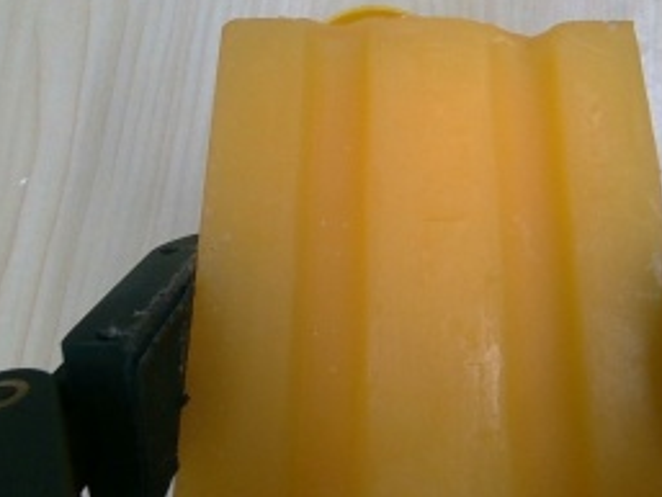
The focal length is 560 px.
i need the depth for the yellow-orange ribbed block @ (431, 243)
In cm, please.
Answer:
7.6
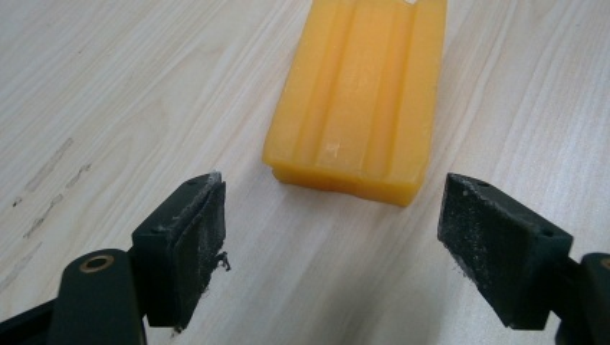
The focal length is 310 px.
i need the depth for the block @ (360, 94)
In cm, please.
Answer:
14.2
